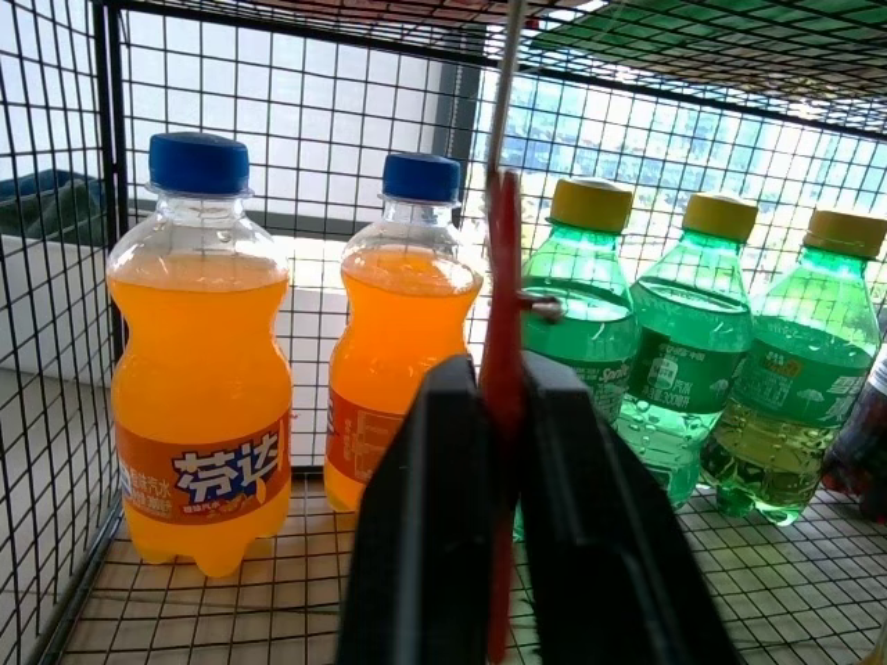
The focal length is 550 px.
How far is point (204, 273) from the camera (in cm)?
17.8
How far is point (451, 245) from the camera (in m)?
0.220
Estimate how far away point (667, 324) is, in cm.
24.3
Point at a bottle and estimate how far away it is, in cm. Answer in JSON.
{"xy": [198, 277], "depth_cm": 17.7}
